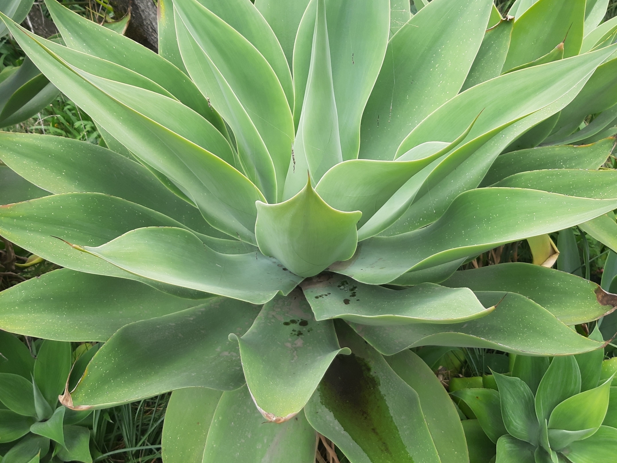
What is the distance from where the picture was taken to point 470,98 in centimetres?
77

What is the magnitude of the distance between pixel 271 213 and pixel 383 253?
0.87 ft

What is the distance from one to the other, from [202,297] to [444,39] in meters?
0.60

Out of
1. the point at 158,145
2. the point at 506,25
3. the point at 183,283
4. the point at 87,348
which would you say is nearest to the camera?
the point at 183,283

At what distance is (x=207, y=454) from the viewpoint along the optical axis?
2.40 ft

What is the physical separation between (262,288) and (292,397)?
8.7 inches

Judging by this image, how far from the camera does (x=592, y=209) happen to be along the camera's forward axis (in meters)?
0.65

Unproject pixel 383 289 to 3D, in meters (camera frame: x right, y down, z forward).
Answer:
(0.12, 0.09, 0.84)

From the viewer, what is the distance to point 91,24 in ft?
3.01

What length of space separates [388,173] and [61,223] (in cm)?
47

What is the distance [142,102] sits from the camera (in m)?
0.73

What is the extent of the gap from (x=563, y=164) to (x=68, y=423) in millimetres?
1064

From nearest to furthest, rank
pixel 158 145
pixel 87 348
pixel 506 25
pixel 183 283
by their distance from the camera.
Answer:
pixel 183 283, pixel 158 145, pixel 506 25, pixel 87 348

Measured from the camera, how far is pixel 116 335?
2.39 feet

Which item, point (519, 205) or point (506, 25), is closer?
point (519, 205)

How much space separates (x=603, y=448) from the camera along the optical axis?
0.92 m

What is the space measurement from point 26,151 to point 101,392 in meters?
0.39

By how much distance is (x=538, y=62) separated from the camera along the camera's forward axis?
93 centimetres

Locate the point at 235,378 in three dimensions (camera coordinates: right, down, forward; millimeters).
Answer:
(-103, 207, 753)

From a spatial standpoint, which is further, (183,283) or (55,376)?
(55,376)

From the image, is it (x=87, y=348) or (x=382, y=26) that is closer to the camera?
(x=382, y=26)

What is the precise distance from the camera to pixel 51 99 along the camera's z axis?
3.68 ft

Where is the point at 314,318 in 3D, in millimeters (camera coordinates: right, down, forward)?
(10, 136, 835)
